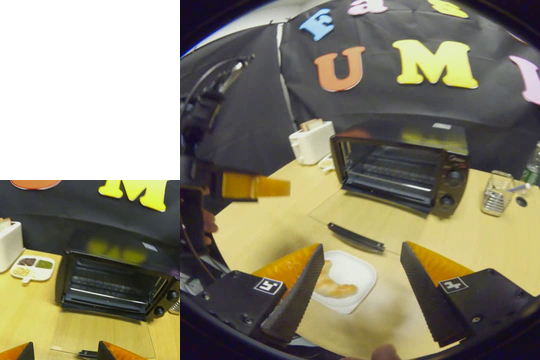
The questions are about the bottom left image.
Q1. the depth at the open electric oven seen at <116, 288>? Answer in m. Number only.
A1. 0.46

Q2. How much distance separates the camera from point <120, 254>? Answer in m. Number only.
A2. 0.35

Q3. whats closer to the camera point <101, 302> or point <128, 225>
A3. point <101, 302>

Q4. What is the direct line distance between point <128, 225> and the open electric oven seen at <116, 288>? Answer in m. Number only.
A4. 0.39

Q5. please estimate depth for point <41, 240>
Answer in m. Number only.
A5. 0.68

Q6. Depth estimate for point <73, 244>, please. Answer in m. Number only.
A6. 0.33

